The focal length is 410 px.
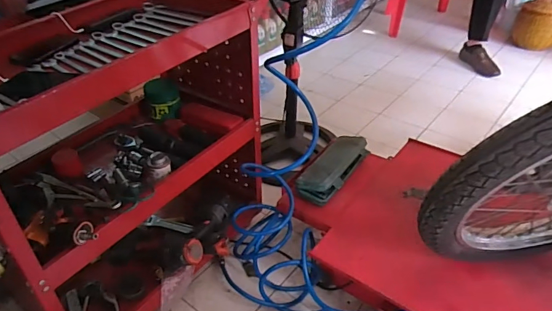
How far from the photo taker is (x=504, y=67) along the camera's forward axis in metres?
2.330

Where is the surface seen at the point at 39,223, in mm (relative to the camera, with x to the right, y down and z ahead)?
(-461, 132, 749)

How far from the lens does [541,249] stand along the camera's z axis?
101.9cm

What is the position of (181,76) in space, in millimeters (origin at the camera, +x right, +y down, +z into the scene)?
(-287, -235, 1215)

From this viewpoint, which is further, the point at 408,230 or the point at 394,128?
the point at 394,128

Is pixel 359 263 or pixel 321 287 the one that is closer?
pixel 359 263

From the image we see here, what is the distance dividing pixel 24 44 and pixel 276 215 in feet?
2.503

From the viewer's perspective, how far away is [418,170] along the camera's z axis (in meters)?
1.314

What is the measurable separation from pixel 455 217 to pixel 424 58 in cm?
193.7

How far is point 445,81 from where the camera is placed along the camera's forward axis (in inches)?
89.01

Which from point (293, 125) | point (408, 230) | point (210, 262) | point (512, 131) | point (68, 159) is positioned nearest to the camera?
point (512, 131)

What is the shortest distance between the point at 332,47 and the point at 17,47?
196.8 cm

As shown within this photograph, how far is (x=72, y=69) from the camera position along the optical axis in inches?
31.09

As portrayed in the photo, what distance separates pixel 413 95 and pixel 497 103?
362 millimetres

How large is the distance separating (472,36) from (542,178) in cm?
180.0

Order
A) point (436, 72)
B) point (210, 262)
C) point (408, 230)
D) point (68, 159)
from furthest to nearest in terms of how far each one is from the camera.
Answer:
1. point (436, 72)
2. point (210, 262)
3. point (408, 230)
4. point (68, 159)

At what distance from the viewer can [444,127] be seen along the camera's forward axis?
1.881 metres

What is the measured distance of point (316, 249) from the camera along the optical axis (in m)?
1.044

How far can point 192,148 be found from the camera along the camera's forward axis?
3.604 feet

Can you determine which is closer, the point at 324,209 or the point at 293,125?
the point at 324,209

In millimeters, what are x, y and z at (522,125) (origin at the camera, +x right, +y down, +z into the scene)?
(348, -43, 650)

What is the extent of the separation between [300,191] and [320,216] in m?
0.088

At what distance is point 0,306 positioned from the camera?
3.508 feet
